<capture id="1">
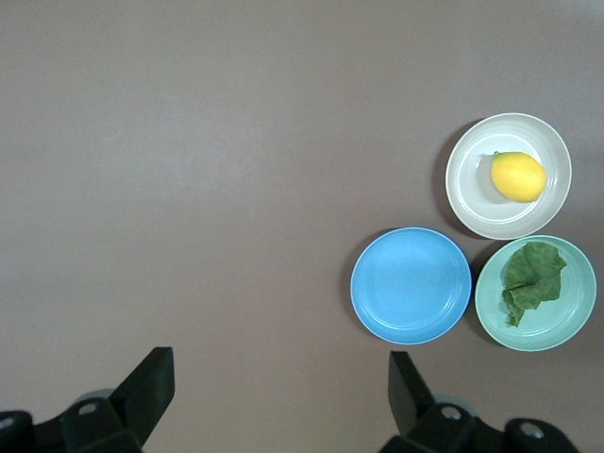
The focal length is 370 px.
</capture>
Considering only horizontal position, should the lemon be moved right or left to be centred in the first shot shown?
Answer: Left
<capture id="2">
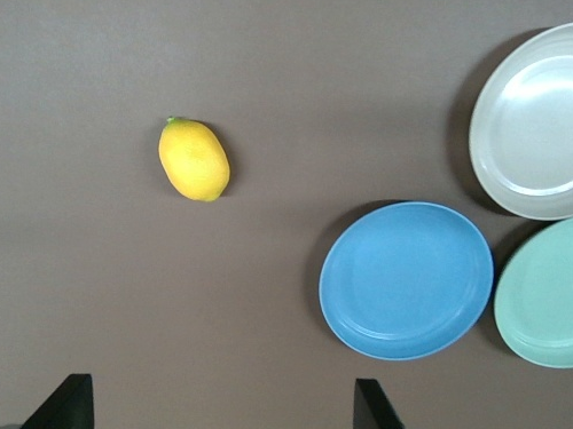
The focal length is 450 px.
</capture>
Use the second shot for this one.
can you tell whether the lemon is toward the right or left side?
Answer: Left
